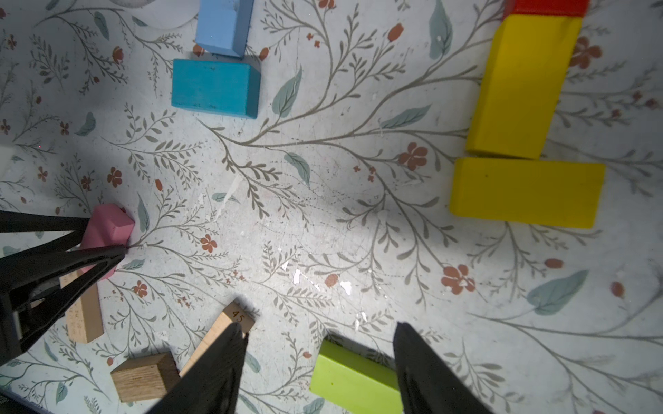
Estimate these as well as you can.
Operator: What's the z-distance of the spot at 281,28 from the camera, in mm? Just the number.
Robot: 153
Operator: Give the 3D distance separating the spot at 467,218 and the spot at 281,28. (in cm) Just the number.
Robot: 16.3
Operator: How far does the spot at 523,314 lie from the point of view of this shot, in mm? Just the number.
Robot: 138
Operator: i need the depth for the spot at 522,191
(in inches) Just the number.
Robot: 4.7
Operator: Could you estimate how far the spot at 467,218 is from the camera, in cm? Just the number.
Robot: 13.9
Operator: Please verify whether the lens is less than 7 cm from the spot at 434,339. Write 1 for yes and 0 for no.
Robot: 0
